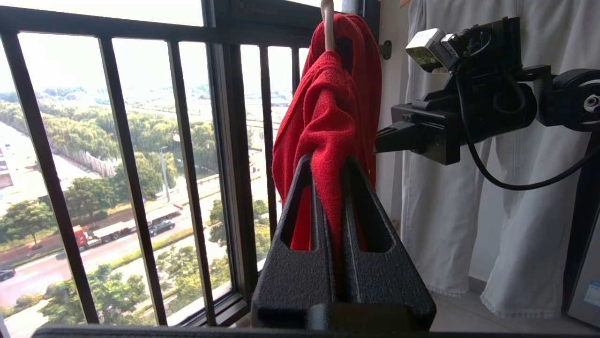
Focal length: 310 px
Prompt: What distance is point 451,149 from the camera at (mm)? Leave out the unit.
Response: 344

